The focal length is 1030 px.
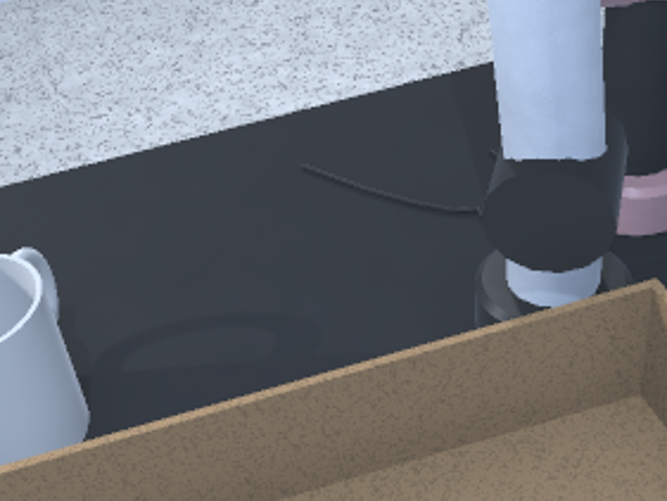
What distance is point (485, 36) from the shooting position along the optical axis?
91.69 inches

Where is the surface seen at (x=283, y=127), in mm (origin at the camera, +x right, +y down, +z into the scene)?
(-38, -93, 778)

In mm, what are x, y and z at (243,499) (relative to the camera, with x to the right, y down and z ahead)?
(-44, 121, 500)

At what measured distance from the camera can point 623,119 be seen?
0.61 meters

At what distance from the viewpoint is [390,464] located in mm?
517

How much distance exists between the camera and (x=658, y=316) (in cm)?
49.9

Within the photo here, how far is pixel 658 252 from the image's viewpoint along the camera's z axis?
24.71 inches

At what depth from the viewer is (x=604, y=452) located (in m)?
0.52

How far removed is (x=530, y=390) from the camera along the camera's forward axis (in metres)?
0.52

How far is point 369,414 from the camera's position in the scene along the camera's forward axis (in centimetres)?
49.1

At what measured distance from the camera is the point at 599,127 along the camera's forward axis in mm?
493
